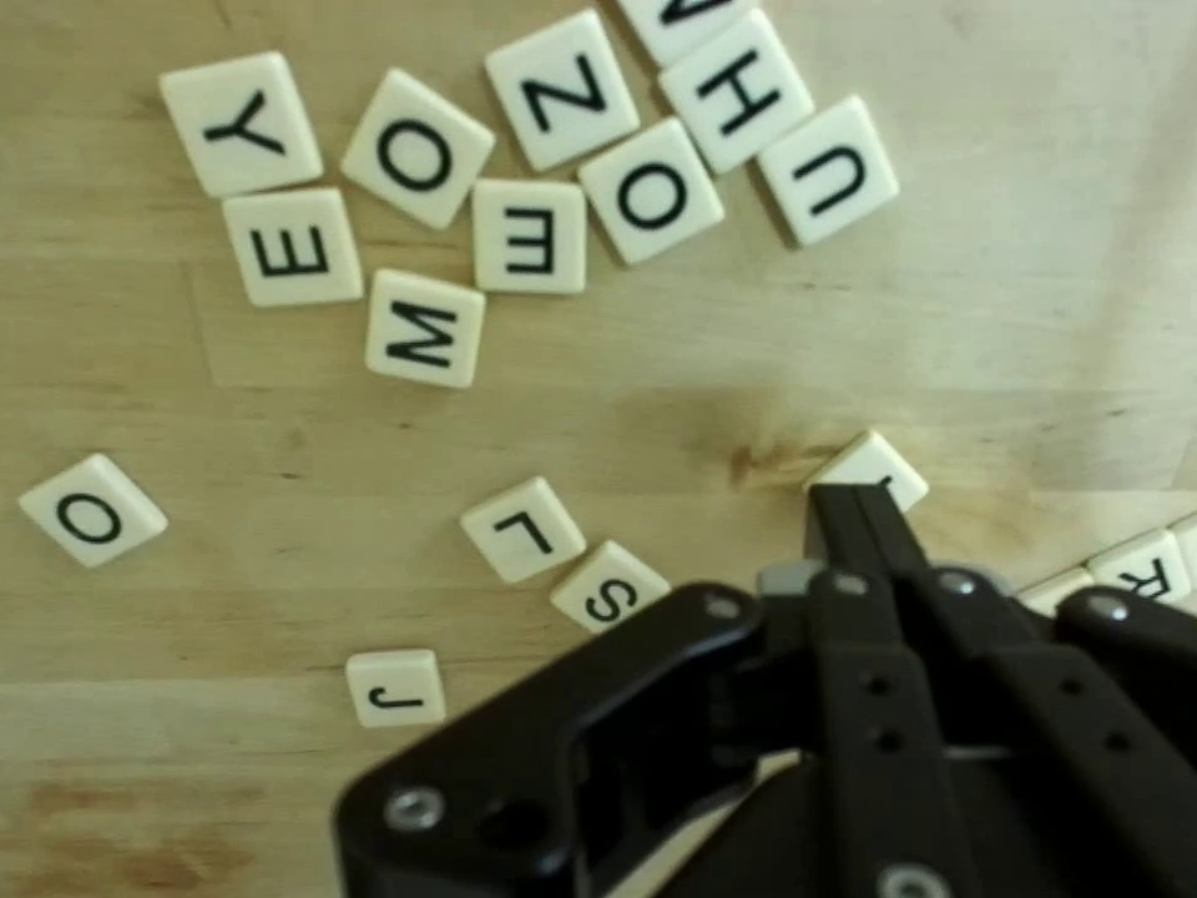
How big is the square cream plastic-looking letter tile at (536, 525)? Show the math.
Real size ≈ 1.9 cm
Edges: (482, 553), (566, 511)
Apparent size = √((566 - 482)² + (553 - 511)²) = 94 px
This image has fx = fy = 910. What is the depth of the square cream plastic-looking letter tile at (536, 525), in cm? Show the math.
Depth = focal length · real size / apparent size = 910 · 1.9 / 94 = 18.4 cm
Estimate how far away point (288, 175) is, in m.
0.146
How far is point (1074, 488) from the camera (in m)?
0.192
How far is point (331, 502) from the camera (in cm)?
18.0
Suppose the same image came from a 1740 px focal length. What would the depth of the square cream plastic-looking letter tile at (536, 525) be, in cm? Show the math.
Depth = focal length · real size / apparent size = 1740 · 1.9 / 94 = 35.2 cm
